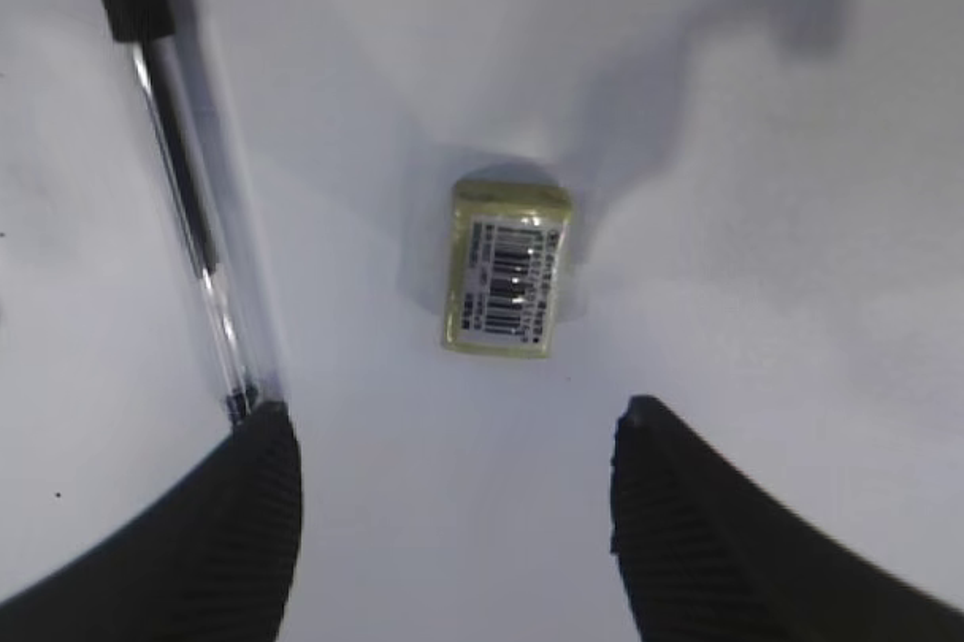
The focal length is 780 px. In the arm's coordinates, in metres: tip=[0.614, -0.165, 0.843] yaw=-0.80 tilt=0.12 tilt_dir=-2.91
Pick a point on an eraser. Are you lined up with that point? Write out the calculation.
Eraser: pixel (506, 286)
Where the gripper would land: (459, 306)
Gap right in the image ≈ 0.010 m
Gap up in the image ≈ 0.004 m
Image right, in the arm's axes = (cos(yaw), sin(yaw)) = (cos(-0.80), sin(-0.80)) = (0.697, -0.717)
Image up, in the arm's axes = (-sin(yaw), cos(yaw)) = (0.717, 0.697)
Move = gap right × image right + gap up × image up = 0.010 × (0.697, -0.717) + 0.004 × (0.717, 0.697) = (0.010, -0.004) m
New position = tip + move = (0.614, -0.165) + (0.010, -0.004) = (0.624, -0.169) m
Length of the move = √(0.010² + (-0.004)²) = 0.011 m
Lined up (within 0.02 m)? 0.011 < 0.02, so yes
